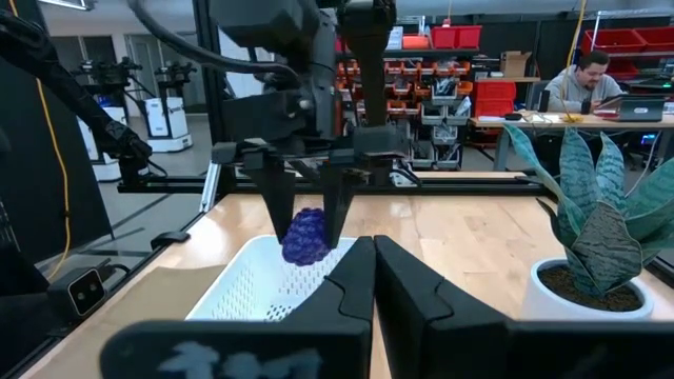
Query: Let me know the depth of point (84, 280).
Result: Close to 399mm.
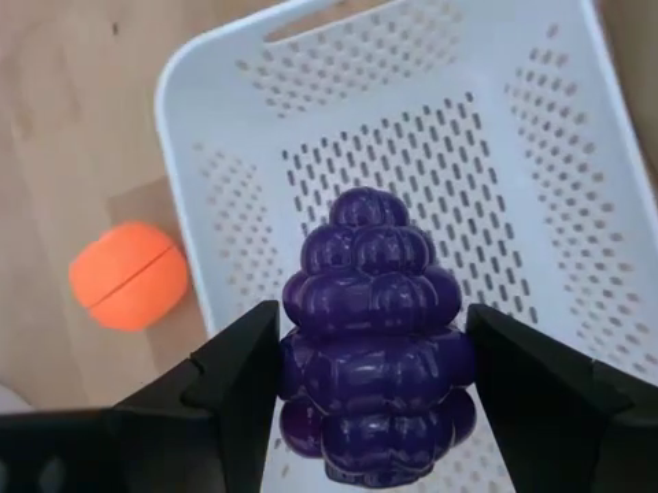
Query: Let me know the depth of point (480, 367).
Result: Close to 97mm.
